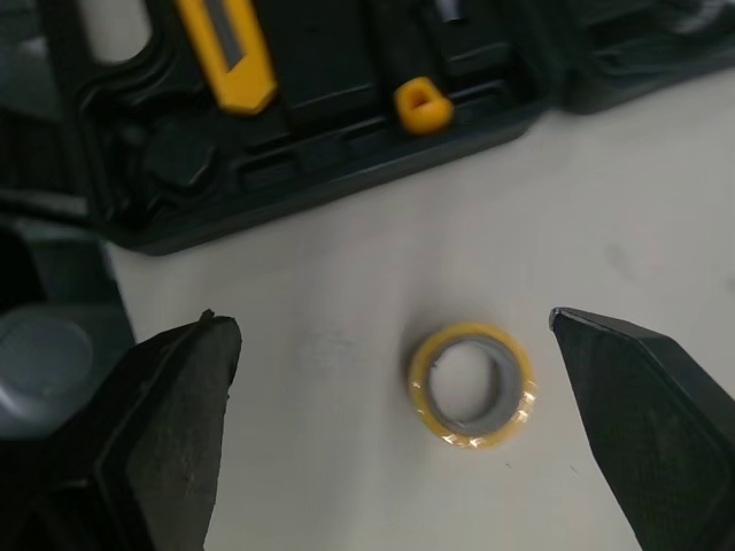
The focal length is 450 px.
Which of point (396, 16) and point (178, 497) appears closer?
point (178, 497)

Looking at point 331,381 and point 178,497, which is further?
point 331,381

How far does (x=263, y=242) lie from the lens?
19.3cm

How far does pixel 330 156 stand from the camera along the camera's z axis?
0.616 ft

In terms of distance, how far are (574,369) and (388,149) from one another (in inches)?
4.53

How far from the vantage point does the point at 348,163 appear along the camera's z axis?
177mm

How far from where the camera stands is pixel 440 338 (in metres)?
0.17

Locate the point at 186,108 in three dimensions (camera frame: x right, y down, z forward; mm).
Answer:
(-75, -70, 185)

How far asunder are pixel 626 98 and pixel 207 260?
0.647 feet

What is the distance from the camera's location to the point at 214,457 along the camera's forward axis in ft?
0.27

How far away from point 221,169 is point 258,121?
0.03 metres

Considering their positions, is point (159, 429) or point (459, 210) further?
point (459, 210)

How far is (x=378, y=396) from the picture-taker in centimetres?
18.1

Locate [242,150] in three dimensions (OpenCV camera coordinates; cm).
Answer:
(-5.1, -5.2, 18.5)

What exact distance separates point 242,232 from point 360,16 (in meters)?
0.10

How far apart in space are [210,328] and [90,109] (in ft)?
0.45

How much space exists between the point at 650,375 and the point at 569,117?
0.17 m

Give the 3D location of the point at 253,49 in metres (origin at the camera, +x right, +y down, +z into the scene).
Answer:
(-0.046, -0.092, 0.181)

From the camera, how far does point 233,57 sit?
0.18 metres

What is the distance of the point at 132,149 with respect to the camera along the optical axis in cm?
18.2

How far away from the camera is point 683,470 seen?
6.1 centimetres
